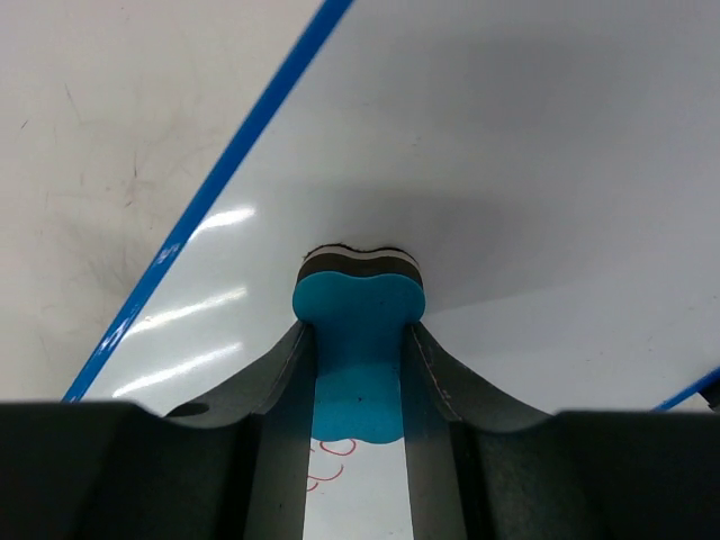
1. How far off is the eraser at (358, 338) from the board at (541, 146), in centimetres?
About 8.5 centimetres apart.
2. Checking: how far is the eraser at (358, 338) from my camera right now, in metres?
It's 0.141 metres away.
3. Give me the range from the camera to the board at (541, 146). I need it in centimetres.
Looks like 13.9 centimetres.
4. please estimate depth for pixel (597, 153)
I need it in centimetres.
It's 14.2 centimetres away.
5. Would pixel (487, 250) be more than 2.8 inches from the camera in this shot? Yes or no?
yes
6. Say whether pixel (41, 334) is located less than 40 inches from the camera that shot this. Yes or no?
yes
